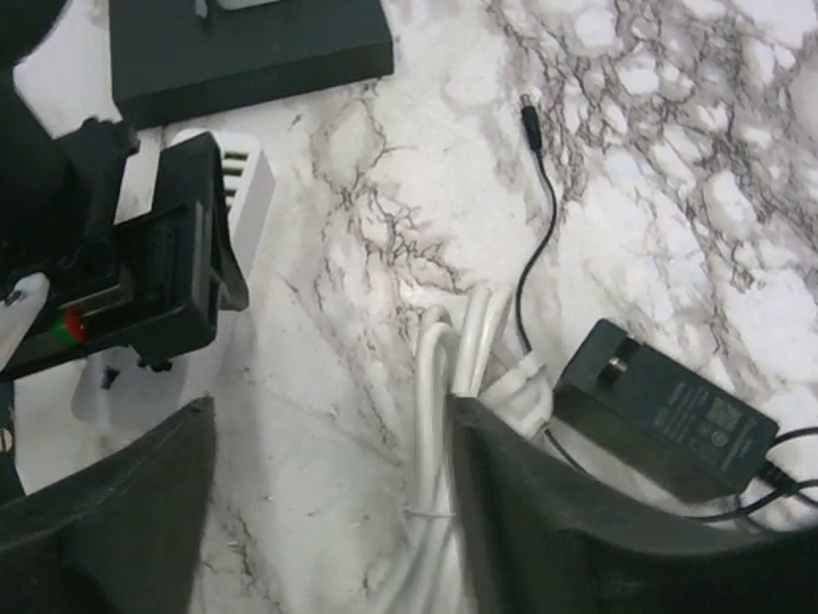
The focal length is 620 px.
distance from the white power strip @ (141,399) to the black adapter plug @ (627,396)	0.196 m
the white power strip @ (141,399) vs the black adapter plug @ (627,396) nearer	the black adapter plug
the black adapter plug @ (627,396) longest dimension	0.075 m
